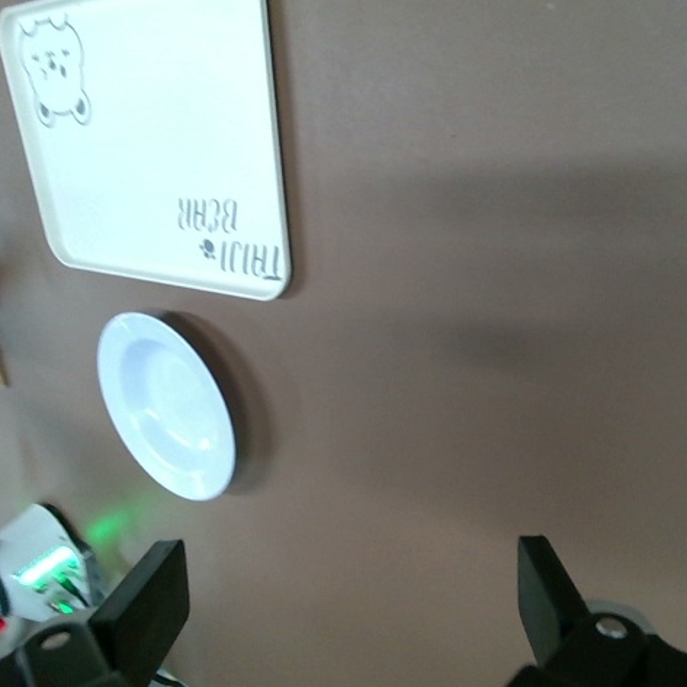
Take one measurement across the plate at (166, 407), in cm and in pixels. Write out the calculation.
Real size ~ 21.8 cm
Opposite edges: (120, 314), (212, 497)
Size in the image = sqrt((212 - 120)**2 + (497 - 314)**2) = 205 px
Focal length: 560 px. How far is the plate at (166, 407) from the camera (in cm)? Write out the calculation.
Depth = focal length * real size / size in the image = 560 * 21.8 / 205 = 59.6 cm
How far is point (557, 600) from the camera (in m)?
0.115
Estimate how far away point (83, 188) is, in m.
0.606
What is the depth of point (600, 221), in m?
0.335
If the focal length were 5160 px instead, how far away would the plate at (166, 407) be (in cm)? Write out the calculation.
Depth = focal length * real size / size in the image = 5160 * 21.8 / 205 = 548.7 cm
